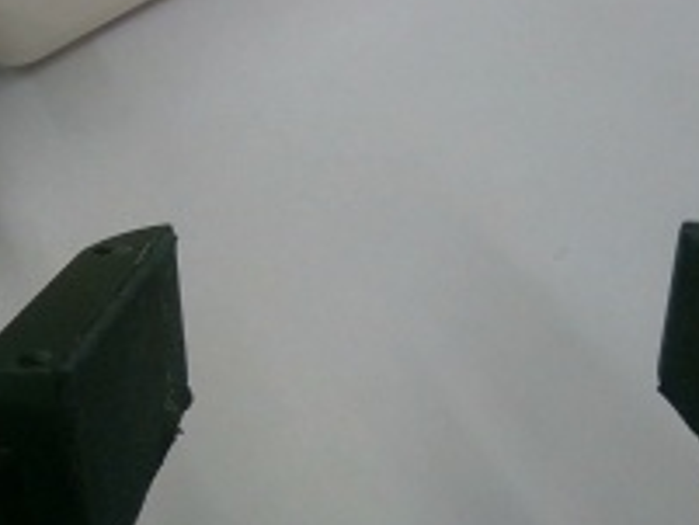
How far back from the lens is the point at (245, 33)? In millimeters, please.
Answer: The camera is 295 millimeters from the point at (245, 33).
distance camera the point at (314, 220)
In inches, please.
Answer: That's 9.2 inches.
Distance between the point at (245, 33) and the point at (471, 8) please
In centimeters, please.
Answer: 8.6 centimeters
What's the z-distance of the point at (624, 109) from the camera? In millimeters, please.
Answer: About 232 millimeters from the camera.
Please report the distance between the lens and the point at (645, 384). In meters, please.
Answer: The depth is 0.182 meters.
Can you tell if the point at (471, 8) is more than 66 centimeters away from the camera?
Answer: no
